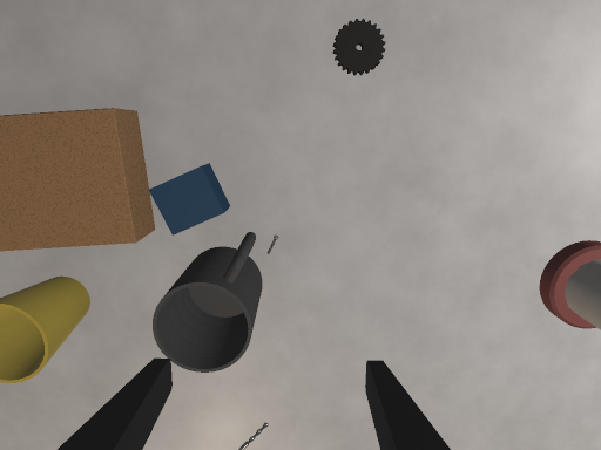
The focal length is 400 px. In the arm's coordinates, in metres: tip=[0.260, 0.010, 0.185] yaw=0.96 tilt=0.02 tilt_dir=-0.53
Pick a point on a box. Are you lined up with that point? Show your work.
Box: pixel (73, 179)
Going straight down, the gripper lands at: (287, 219)
Gap right in the image ~ -0.181 m
Gap up in the image ~ 0.044 m
Image right, in the arm's axes = (cos(yaw), sin(yaw)) = (cos(0.96), sin(0.96)) = (0.574, 0.819)
Image up, in the arm's axes = (-sin(yaw), cos(yaw)) = (-0.819, 0.574)
Move = gap right * image right + gap up * image up = -0.181 * (0.574, 0.819) + 0.044 * (-0.819, 0.574) = (-0.140, -0.123) m
Target = tip + move = (0.260, 0.010) + (-0.140, -0.123) = (0.120, -0.113) m
Distance to move = sqrt((-0.140)**2 + (-0.123)**2) = 0.186 m
Lined up (within 0.02 m)? 0.186 >= 0.02, so no
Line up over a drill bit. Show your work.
Drill bit: pixel (252, 437)
Going straight down, the gripper lands at: (287, 219)
Gap right in the image ~ -0.039 m
Gap up in the image ~ -0.255 m
Image right, in the arm's axes = (cos(yaw), sin(yaw)) = (cos(0.96), sin(0.96)) = (0.574, 0.819)
Image up, in the arm's axes = (-sin(yaw), cos(yaw)) = (-0.819, 0.574)
Move = gap right * image right + gap up * image up = -0.039 * (0.574, 0.819) + (-0.255) * (-0.819, 0.574) = (0.186, -0.178) m
Target = tip + move = (0.260, 0.010) + (0.186, -0.178) = (0.446, -0.168) m
Distance to move = sqrt(0.186**2 + (-0.178)**2) = 0.257 m
Lined up before moving (within 0.02 m)? 0.257 >= 0.02, so no
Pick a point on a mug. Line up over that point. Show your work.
Mug: pixel (209, 313)
Going straight down, the gripper lands at: (287, 219)
Gap right in the image ~ -0.082 m
Gap up in the image ~ -0.101 m
Image right, in the arm's axes = (cos(yaw), sin(yaw)) = (cos(0.96), sin(0.96)) = (0.574, 0.819)
Image up, in the arm's axes = (-sin(yaw), cos(yaw)) = (-0.819, 0.574)
Move = gap right * image right + gap up * image up = -0.082 * (0.574, 0.819) + (-0.101) * (-0.819, 0.574) = (0.036, -0.125) m
Target = tip + move = (0.260, 0.010) + (0.036, -0.125) = (0.296, -0.115) m
Distance to move = sqrt(0.036**2 + (-0.125)**2) = 0.130 m
Lined up before moving (within 0.02 m)? 0.130 >= 0.02, so no
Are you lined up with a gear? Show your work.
Gear: pixel (367, 45)
Going straight down, the gripper lands at: (287, 219)
Gap right in the image ~ 0.071 m
Gap up in the image ~ 0.162 m
Image right, in the arm's axes = (cos(yaw), sin(yaw)) = (cos(0.96), sin(0.96)) = (0.574, 0.819)
Image up, in the arm's axes = (-sin(yaw), cos(yaw)) = (-0.819, 0.574)
Move = gap right * image right + gap up * image up = 0.071 * (0.574, 0.819) + 0.162 * (-0.819, 0.574) = (-0.092, 0.151) m
Target = tip + move = (0.260, 0.010) + (-0.092, 0.151) = (0.168, 0.161) m
Distance to move = sqrt((-0.092)**2 + 0.151**2) = 0.177 m
Lined up (within 0.02 m)? 0.177 >= 0.02, so no
